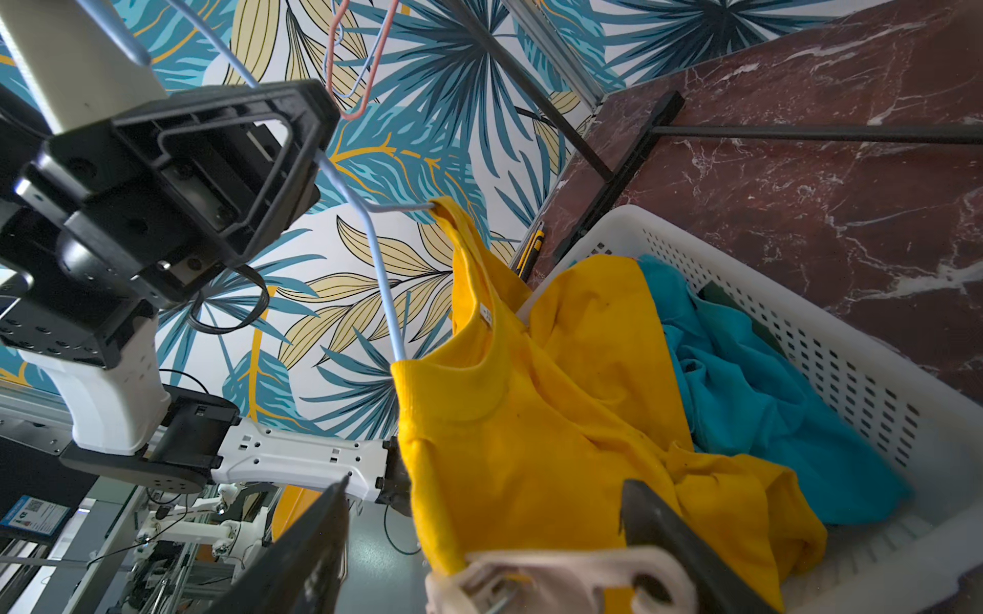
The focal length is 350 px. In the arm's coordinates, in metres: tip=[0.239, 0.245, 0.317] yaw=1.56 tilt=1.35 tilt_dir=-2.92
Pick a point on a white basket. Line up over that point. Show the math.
White basket: pixel (892, 566)
Where the gripper would land: (799, 608)
Offset right in the image ≈ 0.065 m
Offset up in the image ≈ 0.003 m
Image right, in the arm's axes = (cos(yaw), sin(yaw)) = (cos(1.56), sin(1.56)) = (0.011, 1.000)
Image up, in the arm's axes = (-sin(yaw), cos(yaw)) = (-1.000, 0.011)
Move = offset right × image right + offset up × image up = 0.065 × (0.011, 1.000) + 0.003 × (-1.000, 0.011) = (-0.002, 0.065) m
New position = tip + move = (0.239, 0.245) + (-0.002, 0.065) = (0.237, 0.310) m
Length of the move = √((-0.002)² + 0.065²) = 0.065 m
Lined up already (within 0.02 m)? 0.065 ≥ 0.02, so no
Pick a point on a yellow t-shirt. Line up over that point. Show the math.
Yellow t-shirt: pixel (592, 427)
Where the gripper would land: (799, 608)
Offset right in the image ≈ -0.033 m
Offset up in the image ≈ 0.077 m
Image right, in the arm's axes = (cos(yaw), sin(yaw)) = (cos(1.56), sin(1.56)) = (0.011, 1.000)
Image up, in the arm's axes = (-sin(yaw), cos(yaw)) = (-1.000, 0.011)
Move = offset right × image right + offset up × image up = -0.033 × (0.011, 1.000) + 0.077 × (-1.000, 0.011) = (-0.077, -0.032) m
New position = tip + move = (0.239, 0.245) + (-0.077, -0.032) = (0.162, 0.213) m
Length of the move = √((-0.077)² + (-0.032)²) = 0.083 m
Lined up already (within 0.02 m)? 0.083 ≥ 0.02, so no
